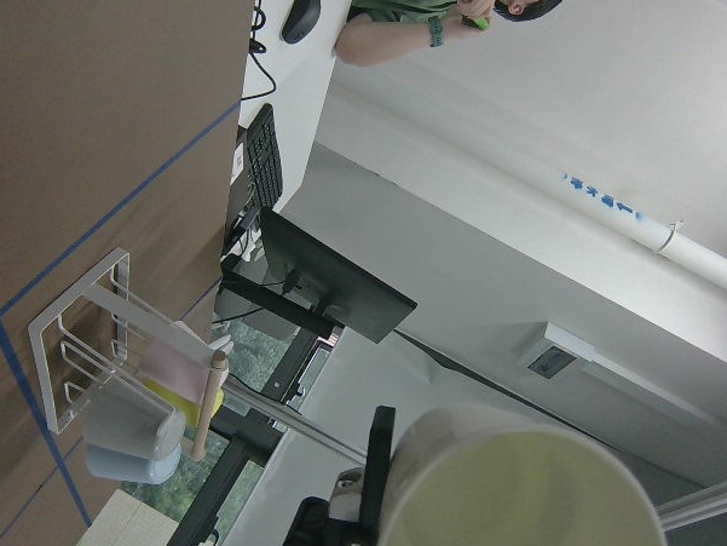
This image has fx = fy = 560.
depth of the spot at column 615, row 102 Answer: Approx. 245.8 centimetres.
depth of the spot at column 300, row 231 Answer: Approx. 96.7 centimetres.
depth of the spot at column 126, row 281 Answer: Approx. 66.3 centimetres.
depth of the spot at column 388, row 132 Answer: Approx. 253.2 centimetres.
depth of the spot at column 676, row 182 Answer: Approx. 259.2 centimetres.
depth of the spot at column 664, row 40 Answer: Approx. 221.1 centimetres.
